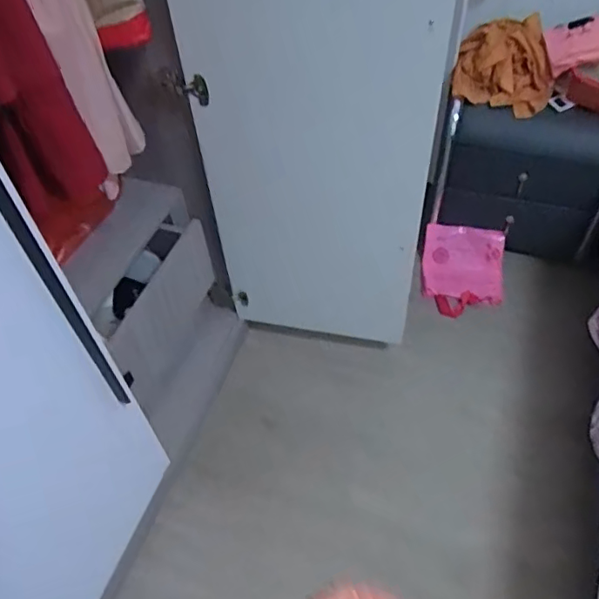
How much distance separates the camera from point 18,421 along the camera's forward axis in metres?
1.014

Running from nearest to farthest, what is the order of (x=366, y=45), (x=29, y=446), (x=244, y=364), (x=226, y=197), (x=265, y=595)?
(x=366, y=45) < (x=29, y=446) < (x=226, y=197) < (x=265, y=595) < (x=244, y=364)

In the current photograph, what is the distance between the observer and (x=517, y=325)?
1575mm

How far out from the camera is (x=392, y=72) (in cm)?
88.2

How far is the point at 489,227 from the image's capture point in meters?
1.565

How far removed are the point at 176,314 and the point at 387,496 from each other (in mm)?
702

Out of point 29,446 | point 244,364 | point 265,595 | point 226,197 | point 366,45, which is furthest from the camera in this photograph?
point 244,364

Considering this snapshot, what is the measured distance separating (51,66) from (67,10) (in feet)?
1.036

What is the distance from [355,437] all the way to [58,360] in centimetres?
81.8

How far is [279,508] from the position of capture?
1438mm

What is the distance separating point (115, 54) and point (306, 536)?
1162mm

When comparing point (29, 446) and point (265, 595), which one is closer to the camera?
point (29, 446)

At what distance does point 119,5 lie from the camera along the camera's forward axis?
82.4cm

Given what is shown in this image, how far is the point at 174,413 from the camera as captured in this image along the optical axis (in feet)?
4.406

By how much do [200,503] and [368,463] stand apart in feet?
1.441

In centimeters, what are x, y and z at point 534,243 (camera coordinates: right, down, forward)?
(65.6, -15.7, 153.6)

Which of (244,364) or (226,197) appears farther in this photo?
(244,364)

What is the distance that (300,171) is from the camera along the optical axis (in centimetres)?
112.6

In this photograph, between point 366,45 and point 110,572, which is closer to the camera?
point 366,45

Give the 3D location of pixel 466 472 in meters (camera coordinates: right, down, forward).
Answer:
(0.423, 0.437, 1.407)

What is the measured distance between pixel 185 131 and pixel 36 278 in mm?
417

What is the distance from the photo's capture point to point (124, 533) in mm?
1131

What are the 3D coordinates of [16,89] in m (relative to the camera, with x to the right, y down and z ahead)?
(-0.388, -0.288, 0.748)
